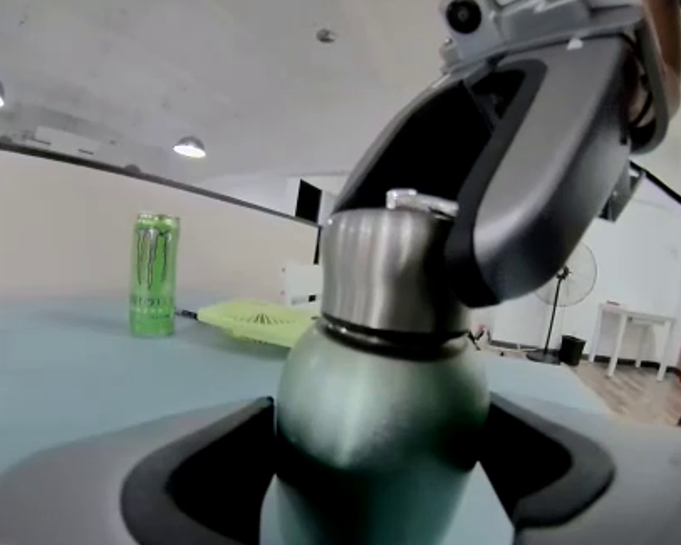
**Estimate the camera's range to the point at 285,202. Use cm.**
Depth: 463 cm.

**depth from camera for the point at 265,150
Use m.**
4.47 m, roughly.

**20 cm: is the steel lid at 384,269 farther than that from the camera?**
No

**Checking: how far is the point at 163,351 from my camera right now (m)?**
It's about 0.25 m away.

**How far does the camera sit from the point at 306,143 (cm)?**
410 cm, roughly.

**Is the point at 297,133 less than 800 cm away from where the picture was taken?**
Yes

